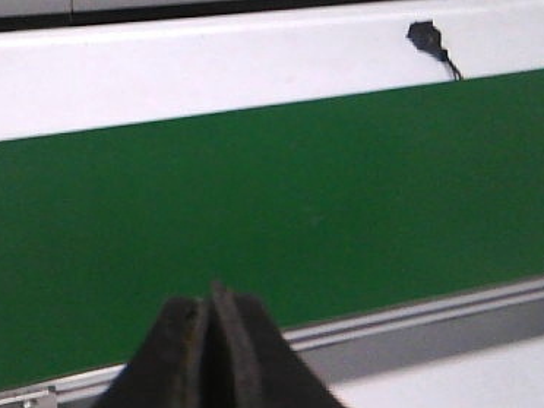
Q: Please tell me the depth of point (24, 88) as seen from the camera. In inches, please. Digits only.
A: 20.3
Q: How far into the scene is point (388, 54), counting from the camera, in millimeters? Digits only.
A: 606
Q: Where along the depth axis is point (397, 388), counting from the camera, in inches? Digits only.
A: 16.3
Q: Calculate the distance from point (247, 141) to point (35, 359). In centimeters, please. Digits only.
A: 17.5
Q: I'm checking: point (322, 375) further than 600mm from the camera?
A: no
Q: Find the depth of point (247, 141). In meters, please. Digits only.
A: 0.420
